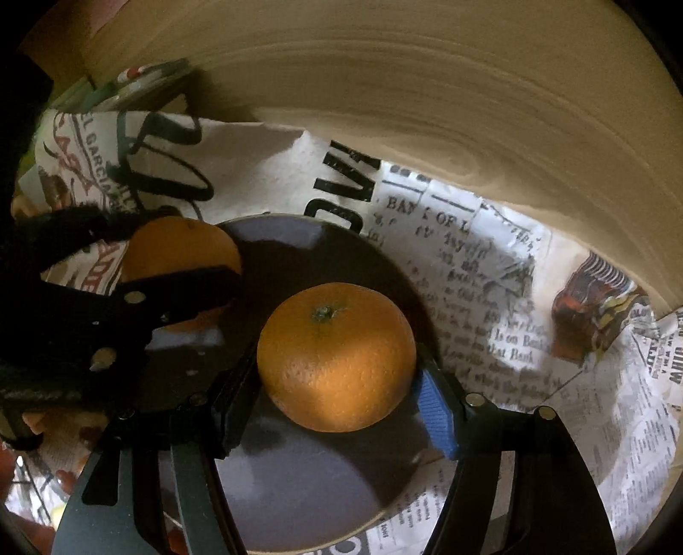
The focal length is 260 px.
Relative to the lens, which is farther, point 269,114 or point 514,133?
point 269,114

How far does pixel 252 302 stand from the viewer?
0.143m

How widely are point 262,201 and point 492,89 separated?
0.534ft

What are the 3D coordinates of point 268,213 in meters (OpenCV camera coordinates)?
(-0.044, -0.046, 0.167)

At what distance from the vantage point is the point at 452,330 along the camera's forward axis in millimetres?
148

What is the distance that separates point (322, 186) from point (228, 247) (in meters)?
0.076

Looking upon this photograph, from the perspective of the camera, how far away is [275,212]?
0.547ft

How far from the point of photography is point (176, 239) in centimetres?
10.5

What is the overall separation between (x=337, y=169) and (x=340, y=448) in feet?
0.524

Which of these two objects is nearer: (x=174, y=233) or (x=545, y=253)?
(x=174, y=233)

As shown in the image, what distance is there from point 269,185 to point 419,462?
181 millimetres

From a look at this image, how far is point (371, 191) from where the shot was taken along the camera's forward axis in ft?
0.570

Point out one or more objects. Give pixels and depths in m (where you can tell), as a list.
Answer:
- picture scrap [593, 299]
- dark round plate [299, 491]: 0.094 m

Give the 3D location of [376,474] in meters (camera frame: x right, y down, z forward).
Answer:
(0.019, 0.085, 0.093)

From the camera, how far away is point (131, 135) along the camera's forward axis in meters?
0.111

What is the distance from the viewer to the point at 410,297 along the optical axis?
13.1cm

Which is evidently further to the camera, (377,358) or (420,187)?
(420,187)

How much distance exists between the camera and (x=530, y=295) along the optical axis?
0.497ft
